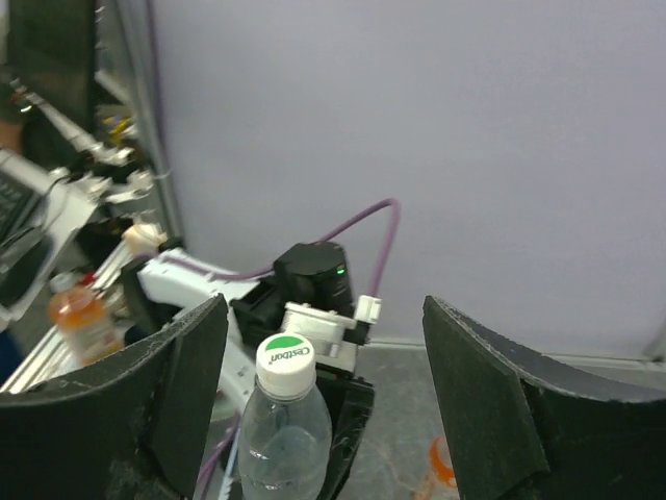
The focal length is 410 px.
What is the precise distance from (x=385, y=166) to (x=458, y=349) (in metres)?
0.61

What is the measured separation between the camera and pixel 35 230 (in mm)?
528

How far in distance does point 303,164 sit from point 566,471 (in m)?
0.67

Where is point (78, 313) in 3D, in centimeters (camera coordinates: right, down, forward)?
(-44.8, 11.0, 71.5)

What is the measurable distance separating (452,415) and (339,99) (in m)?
0.59

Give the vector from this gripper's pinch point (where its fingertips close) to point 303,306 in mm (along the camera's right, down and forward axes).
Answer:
(-18, 18, 137)

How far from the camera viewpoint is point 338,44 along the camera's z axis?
58.7 centimetres

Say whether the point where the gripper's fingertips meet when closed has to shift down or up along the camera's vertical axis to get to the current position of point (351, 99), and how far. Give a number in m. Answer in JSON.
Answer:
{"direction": "up", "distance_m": 0.256}

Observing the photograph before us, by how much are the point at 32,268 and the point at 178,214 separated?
0.29 meters

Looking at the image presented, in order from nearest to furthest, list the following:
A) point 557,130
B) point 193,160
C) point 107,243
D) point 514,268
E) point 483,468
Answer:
point 483,468 → point 557,130 → point 193,160 → point 514,268 → point 107,243

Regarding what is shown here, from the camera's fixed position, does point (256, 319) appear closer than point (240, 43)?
Yes

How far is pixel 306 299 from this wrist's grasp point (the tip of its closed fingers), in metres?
0.21

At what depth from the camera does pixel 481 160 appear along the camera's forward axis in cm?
67.1

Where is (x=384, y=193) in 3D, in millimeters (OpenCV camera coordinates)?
(94, -102, 721)

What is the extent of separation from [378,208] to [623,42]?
420mm

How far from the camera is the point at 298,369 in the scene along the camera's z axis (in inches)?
8.33

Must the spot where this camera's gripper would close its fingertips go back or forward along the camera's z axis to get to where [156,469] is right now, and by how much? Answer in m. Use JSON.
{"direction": "back", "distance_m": 0.061}

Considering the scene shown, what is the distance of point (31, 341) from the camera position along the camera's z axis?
4.633 feet

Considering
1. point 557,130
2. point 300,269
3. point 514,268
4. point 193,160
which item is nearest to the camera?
point 300,269

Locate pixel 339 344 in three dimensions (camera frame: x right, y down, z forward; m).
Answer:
(0.006, 0.063, 0.275)

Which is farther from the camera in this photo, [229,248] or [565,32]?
[229,248]

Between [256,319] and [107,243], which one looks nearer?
[256,319]

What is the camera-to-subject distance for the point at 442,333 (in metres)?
0.12

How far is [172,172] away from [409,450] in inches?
25.08

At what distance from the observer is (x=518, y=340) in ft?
2.98

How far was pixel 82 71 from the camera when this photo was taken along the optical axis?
19.02 inches

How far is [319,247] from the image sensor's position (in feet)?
1.25
